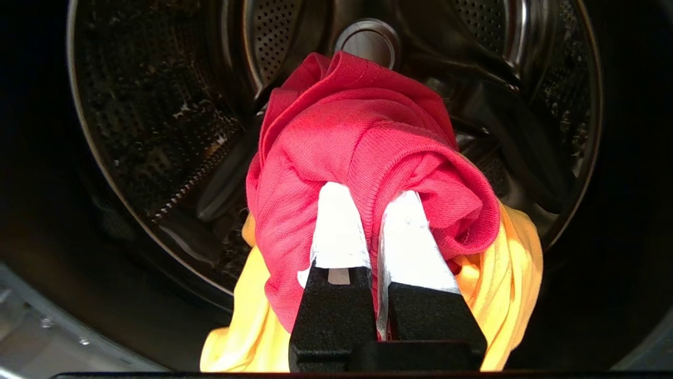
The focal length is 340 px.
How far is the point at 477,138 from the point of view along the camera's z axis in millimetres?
647

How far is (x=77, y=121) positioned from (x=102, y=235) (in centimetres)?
10.5

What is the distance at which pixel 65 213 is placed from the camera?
0.286 meters

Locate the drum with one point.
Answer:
(157, 116)

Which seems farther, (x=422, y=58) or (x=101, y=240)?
(x=422, y=58)

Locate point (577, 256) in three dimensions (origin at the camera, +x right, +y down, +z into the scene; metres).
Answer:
(0.155, 0.043, 0.217)

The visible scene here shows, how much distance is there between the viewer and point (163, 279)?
1.128 feet

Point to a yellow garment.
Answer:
[505, 273]

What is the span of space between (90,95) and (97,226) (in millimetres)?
126

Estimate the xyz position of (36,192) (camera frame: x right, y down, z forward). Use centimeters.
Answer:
(-23.9, 0.2, 26.6)

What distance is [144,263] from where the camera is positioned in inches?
13.29

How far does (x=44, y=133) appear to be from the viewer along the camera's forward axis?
27.1 cm

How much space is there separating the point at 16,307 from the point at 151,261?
0.349 ft

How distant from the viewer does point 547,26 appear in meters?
0.459

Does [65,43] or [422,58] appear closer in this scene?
[65,43]

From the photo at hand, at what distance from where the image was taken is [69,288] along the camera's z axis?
0.277 meters

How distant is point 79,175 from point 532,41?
583 mm

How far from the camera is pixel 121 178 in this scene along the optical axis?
353 mm

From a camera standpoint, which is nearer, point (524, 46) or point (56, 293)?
point (56, 293)
